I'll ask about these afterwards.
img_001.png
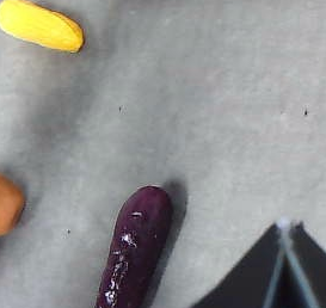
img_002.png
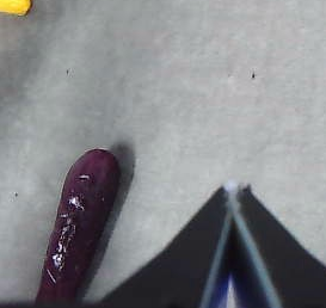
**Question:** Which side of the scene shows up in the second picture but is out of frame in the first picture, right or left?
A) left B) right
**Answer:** B

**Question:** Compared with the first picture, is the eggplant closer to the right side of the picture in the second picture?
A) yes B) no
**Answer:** B

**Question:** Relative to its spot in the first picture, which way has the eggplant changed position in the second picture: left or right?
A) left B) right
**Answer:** A

